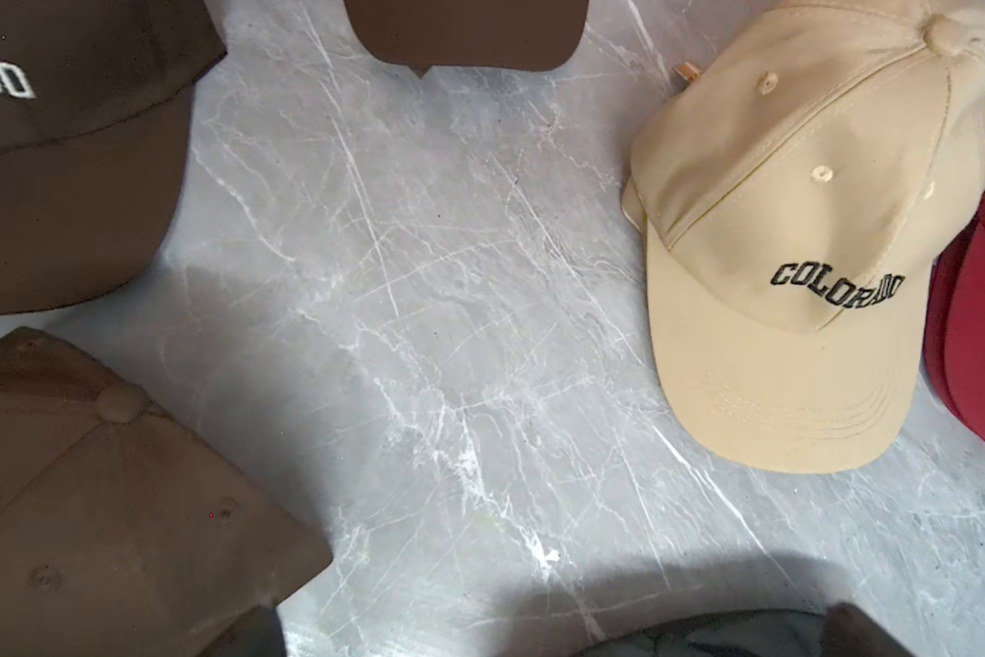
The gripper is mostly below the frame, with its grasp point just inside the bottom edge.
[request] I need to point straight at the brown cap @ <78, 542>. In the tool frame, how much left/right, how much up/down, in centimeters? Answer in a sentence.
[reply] The gripper should go 17.1 cm to the left and 6.8 cm down.
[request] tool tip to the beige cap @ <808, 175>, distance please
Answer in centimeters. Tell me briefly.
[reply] Roughly 22.4 cm.
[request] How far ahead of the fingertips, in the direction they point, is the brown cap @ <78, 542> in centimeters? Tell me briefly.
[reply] 8.1 cm more.
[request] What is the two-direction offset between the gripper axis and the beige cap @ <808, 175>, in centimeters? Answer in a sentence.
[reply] Aligning the claw with the beige cap @ <808, 175> in the gripper frame takes 11.4 cm to the right and 2.8 cm up.
